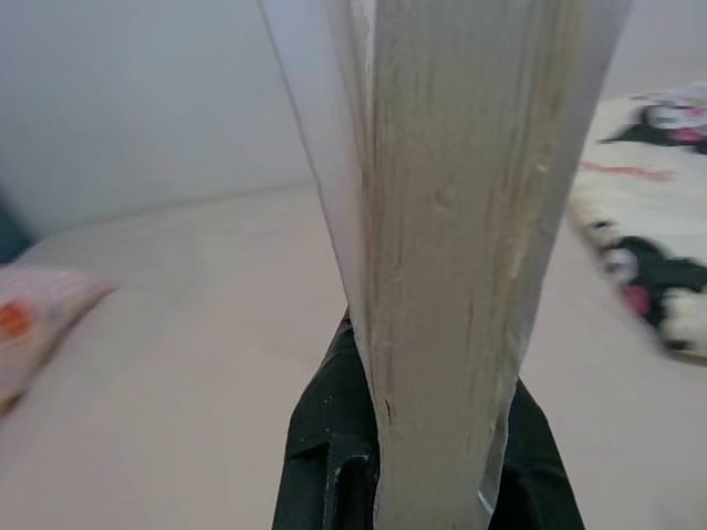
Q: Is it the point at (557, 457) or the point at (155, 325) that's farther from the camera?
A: The point at (155, 325).
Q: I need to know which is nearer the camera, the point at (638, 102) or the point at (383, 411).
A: The point at (383, 411).
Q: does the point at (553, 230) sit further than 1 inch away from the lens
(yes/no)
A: Yes.
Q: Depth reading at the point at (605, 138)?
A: 31.5 inches.
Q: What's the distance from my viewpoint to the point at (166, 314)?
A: 31.1 inches.
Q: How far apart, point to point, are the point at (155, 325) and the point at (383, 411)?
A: 31.4 inches.
